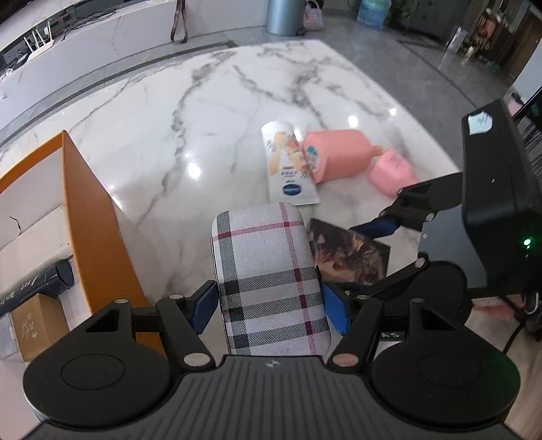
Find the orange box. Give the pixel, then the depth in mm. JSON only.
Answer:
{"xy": [98, 223], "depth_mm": 183}

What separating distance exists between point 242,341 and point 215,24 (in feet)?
5.75

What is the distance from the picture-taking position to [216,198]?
0.911ft

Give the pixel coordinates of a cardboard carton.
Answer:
(37, 325)

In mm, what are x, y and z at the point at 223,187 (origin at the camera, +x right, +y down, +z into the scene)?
(-55, -43, 284)

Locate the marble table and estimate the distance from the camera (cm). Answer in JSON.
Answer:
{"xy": [203, 135], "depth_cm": 31.7}

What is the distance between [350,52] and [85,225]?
1.73m

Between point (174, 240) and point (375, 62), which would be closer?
point (174, 240)

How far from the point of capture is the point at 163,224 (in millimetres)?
257

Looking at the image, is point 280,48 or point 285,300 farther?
point 280,48

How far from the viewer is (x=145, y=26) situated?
0.99 metres

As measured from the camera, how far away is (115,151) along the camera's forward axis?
0.965ft

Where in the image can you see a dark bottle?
(37,288)

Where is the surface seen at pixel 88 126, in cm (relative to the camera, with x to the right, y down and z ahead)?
(-30.3, -16.4, 31.4)

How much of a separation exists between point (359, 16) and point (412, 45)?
0.57 meters

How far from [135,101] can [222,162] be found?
21.6cm

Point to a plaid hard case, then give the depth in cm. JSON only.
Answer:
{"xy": [271, 270], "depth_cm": 14.1}

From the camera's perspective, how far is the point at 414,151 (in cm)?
35.2

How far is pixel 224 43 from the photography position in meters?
1.19

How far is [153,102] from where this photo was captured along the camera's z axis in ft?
1.12

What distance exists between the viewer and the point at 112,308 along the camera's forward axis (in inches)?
3.11

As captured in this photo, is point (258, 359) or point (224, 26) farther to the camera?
point (224, 26)
